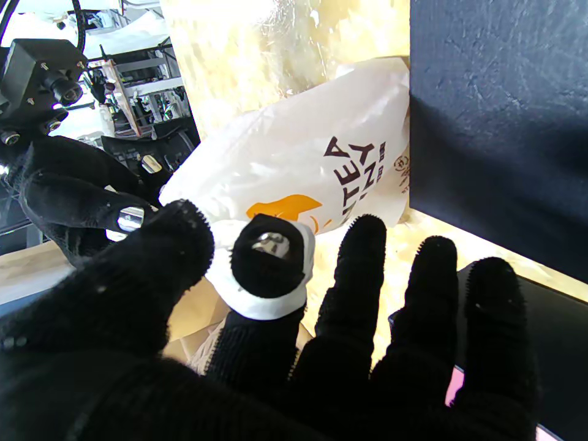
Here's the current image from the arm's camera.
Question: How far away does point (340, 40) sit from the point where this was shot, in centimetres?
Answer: 24.8 centimetres.

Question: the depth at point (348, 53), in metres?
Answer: 0.245 metres.

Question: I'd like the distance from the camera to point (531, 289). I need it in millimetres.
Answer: 171 millimetres.

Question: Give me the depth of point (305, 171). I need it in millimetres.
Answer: 162 millimetres.

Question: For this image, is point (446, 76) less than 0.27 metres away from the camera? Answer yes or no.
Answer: Yes.

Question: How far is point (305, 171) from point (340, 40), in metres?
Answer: 0.142 metres.

